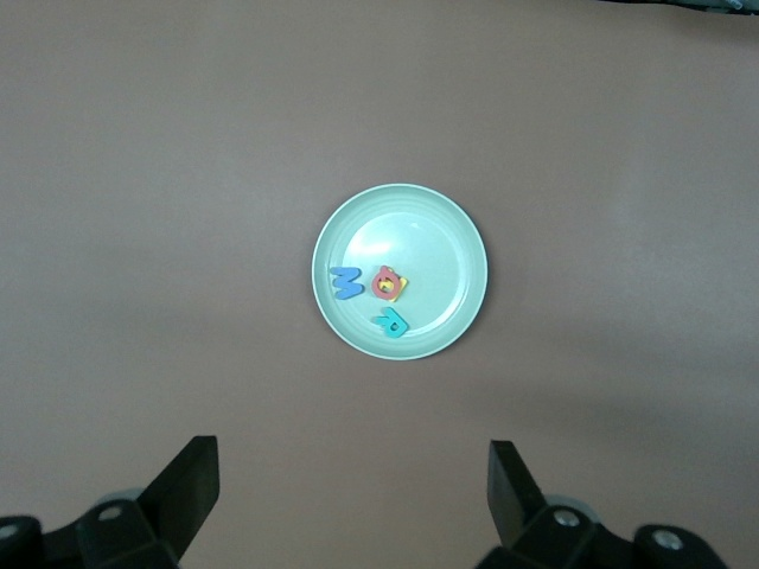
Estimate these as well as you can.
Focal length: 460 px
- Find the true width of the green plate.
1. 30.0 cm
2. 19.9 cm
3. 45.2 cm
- 2
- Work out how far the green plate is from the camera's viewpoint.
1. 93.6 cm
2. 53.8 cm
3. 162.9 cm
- 2
